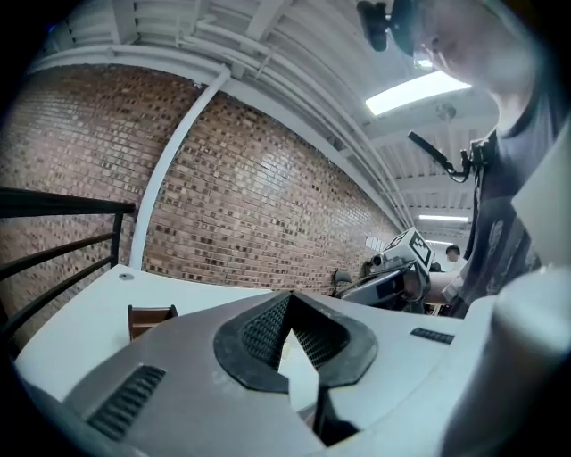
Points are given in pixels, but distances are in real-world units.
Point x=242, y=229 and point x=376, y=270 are 4 ft apart.
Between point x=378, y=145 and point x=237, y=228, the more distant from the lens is point x=378, y=145.
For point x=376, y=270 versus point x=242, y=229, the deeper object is point x=242, y=229.
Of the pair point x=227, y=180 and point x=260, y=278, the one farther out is point x=260, y=278.
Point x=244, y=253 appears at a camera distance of 4 ft.
